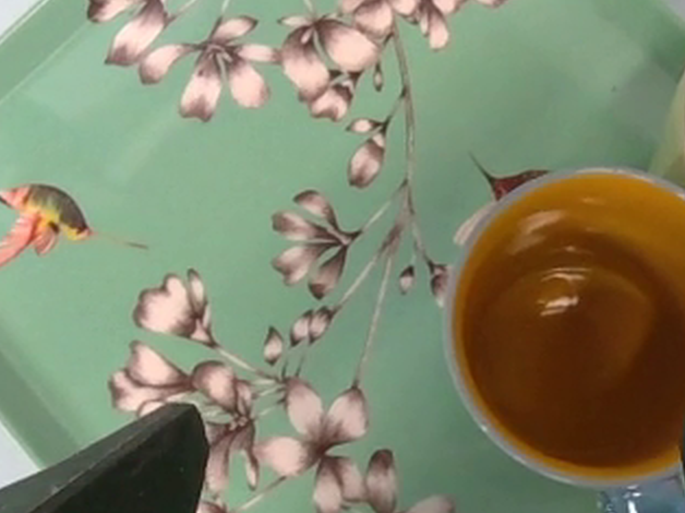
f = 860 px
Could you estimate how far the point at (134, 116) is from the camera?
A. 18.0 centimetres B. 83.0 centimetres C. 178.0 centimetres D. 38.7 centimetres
D
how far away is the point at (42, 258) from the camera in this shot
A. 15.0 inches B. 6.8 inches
A
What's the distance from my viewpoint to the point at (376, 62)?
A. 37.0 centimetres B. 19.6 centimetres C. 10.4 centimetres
A
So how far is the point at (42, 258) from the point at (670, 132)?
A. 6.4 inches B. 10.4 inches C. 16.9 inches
B
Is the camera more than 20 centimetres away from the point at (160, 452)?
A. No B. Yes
A
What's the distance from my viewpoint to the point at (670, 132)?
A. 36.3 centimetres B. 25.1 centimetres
B
